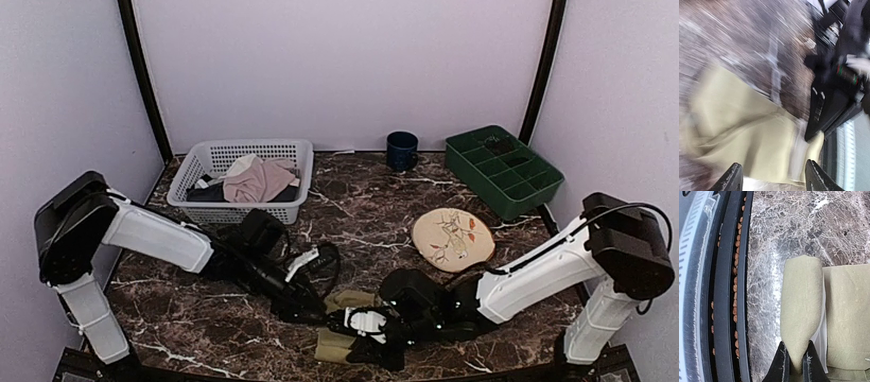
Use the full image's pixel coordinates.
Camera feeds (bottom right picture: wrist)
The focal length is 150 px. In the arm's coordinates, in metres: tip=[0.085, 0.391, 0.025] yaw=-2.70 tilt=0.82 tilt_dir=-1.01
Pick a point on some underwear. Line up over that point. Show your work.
Underwear: pixel (868, 304)
Spot straight below the gripper: (795, 353)
Error right in the image ≈ 0.055 m
Error up in the image ≈ 0.033 m
Image right, in the arm's axes = (cos(yaw), sin(yaw)) = (cos(-2.70), sin(-2.70)) = (-0.904, -0.427)
Image up, in the arm's axes = (-sin(yaw), cos(yaw)) = (0.427, -0.904)
Move = error right × image right + error up × image up = 0.055 × (-0.904, -0.427) + 0.033 × (0.427, -0.904) = (-0.036, -0.053) m
New position = tip + move = (0.085, 0.391) + (-0.036, -0.053) = (0.049, 0.338) m
Distance to move = √((-0.036)² + (-0.053)²) = 0.064 m
Lined up to begin with (within 0.02 m)? 0.064 ≥ 0.02, so no
